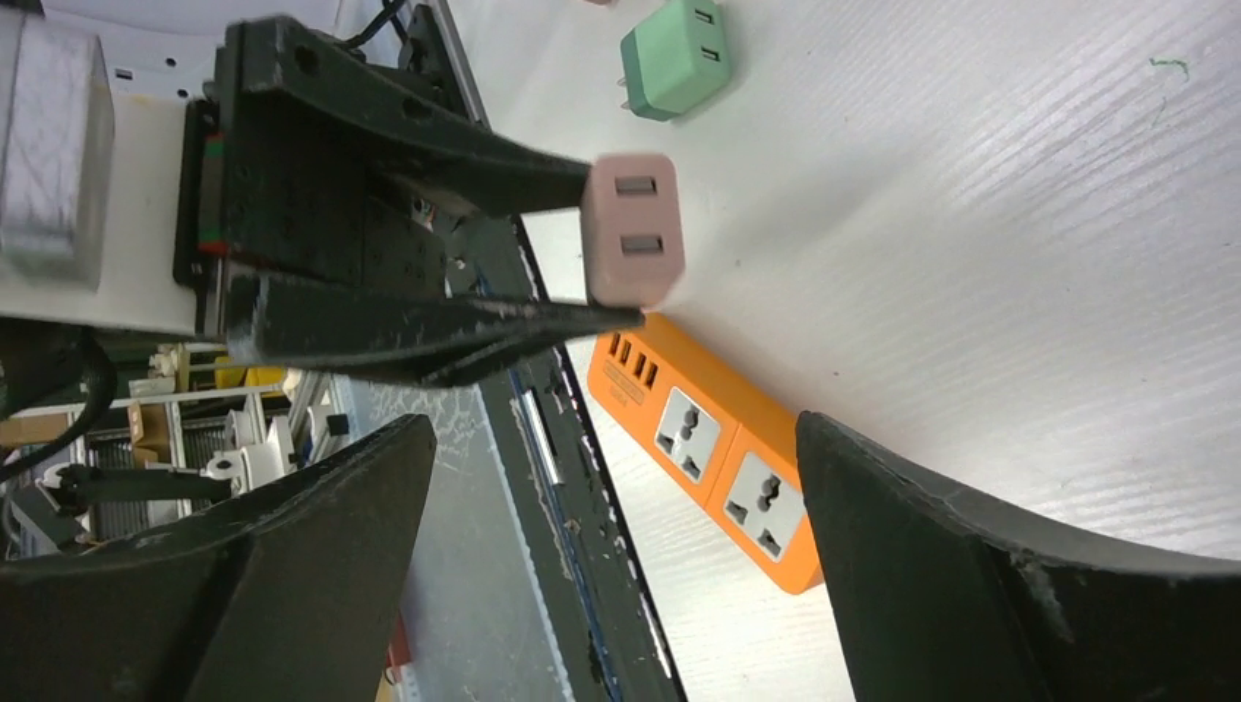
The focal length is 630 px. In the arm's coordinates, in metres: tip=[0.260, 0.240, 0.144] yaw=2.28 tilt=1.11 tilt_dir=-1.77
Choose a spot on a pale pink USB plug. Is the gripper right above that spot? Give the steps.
Pale pink USB plug: pixel (631, 205)
Going straight down, the gripper lands at: (897, 374)
Offset right in the picture ≈ -0.029 m
Offset up in the picture ≈ 0.057 m
Picture right, in the arm's axes = (cos(yaw), sin(yaw)) = (cos(2.28), sin(2.28)) = (-0.651, 0.759)
Picture up, in the arm's axes = (-sin(yaw), cos(yaw)) = (-0.759, -0.651)
Move = offset right × picture right + offset up × picture up = -0.029 × (-0.651, 0.759) + 0.057 × (-0.759, -0.651) = (-0.024, -0.059) m
New position = tip + move = (0.260, 0.240) + (-0.024, -0.059) = (0.236, 0.181) m
Distance to move = √((-0.024)² + (-0.059)²) = 0.064 m
Lined up (within 0.02 m)? 0.064 ≥ 0.02, so no
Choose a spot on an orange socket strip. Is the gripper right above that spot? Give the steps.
Orange socket strip: pixel (713, 430)
Going straight down, the gripper lands at: (897, 374)
Offset right in the picture ≈ -0.067 m
Offset up in the picture ≈ -0.028 m
Picture right, in the arm's axes = (cos(yaw), sin(yaw)) = (cos(2.28), sin(2.28)) = (-0.651, 0.759)
Picture up, in the arm's axes = (-sin(yaw), cos(yaw)) = (-0.759, -0.651)
Move = offset right × picture right + offset up × picture up = -0.067 × (-0.651, 0.759) + (-0.028) × (-0.759, -0.651) = (0.065, -0.033) m
New position = tip + move = (0.260, 0.240) + (0.065, -0.033) = (0.325, 0.207) m
Distance to move = √(0.065² + (-0.033)²) = 0.073 m
Lined up (within 0.02 m)? 0.073 ≥ 0.02, so no
